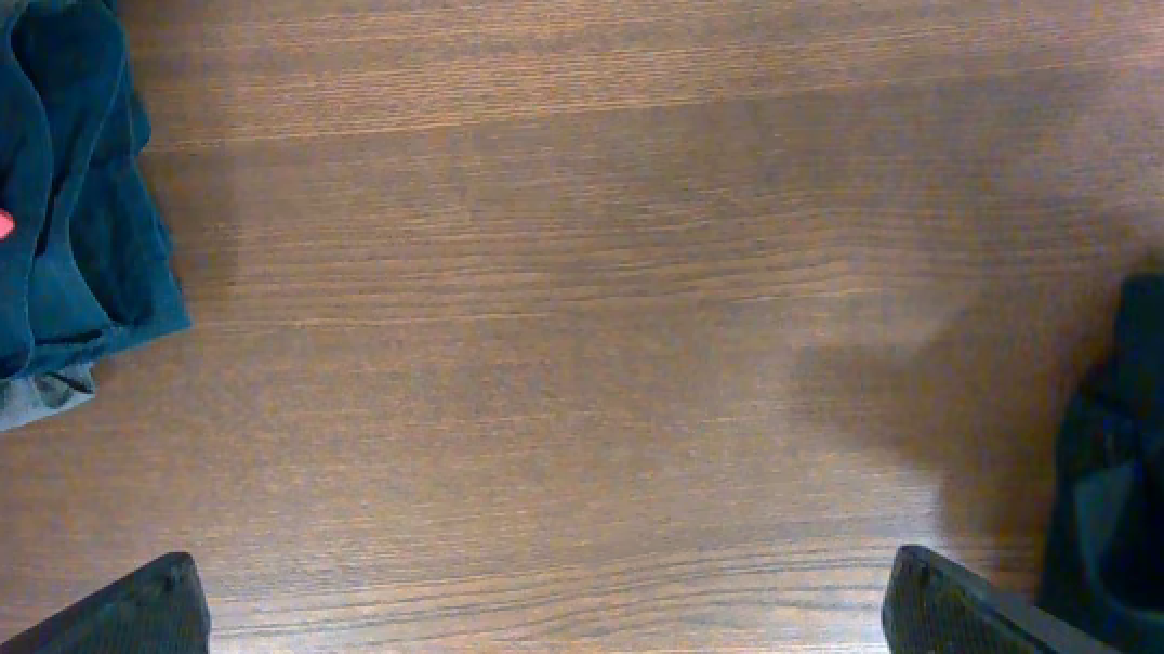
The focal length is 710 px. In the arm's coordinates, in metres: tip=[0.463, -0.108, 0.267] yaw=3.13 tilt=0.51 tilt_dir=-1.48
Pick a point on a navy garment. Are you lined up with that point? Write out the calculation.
Navy garment: pixel (1143, 557)
Where the gripper would land: (579, 429)
Offset right in the image ≈ 0.264 m
Offset up in the image ≈ -0.055 m
Image right, in the arm's axes = (cos(yaw), sin(yaw)) = (cos(3.13), sin(3.13)) = (-1.000, 0.012)
Image up, in the arm's axes = (-sin(yaw), cos(yaw)) = (-0.012, -1.000)
Move = offset right · image right + offset up · image up = 0.264 · (-1.000, 0.012) + (-0.055) · (-0.012, -1.000) = (-0.263, 0.058) m
New position = tip + move = (0.463, -0.108) + (-0.263, 0.058) = (0.200, -0.050) m
Length of the move = √((-0.263)² + 0.058²) = 0.269 m
Lined up (within 0.02 m)? 0.269 ≥ 0.02, so no
